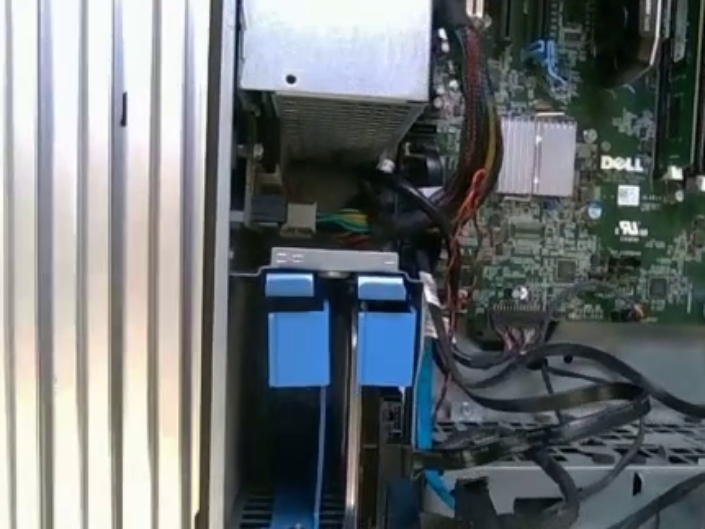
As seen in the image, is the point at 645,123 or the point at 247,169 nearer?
the point at 247,169

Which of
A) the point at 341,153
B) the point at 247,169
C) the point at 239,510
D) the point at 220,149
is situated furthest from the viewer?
the point at 341,153

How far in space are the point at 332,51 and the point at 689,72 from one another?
23.6 centimetres

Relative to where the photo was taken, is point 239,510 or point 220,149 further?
point 239,510

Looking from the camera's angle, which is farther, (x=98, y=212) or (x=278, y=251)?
(x=98, y=212)

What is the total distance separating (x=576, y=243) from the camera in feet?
1.217

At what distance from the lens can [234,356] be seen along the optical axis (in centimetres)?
23.1

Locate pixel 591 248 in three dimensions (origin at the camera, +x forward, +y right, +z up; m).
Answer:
(0.372, 0.139, 0.009)

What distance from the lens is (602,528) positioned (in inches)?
11.43

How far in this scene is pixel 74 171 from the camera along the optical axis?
367 mm

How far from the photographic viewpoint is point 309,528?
0.260 meters

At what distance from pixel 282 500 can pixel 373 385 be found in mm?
96

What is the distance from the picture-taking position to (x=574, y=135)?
0.361 metres

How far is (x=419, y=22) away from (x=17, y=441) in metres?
0.311

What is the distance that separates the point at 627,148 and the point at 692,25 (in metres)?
0.073

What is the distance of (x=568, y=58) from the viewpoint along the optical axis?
369mm

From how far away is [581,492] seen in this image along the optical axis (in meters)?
0.291

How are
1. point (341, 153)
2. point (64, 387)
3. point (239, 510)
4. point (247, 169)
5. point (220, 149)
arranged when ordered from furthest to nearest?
point (64, 387) → point (341, 153) → point (239, 510) → point (247, 169) → point (220, 149)

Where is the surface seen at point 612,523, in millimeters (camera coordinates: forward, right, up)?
(291, 122, -122)

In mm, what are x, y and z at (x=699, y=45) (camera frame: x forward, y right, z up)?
(356, 192, 121)

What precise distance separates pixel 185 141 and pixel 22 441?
19.1cm

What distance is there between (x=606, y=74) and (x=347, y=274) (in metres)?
0.202

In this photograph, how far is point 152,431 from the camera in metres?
0.370
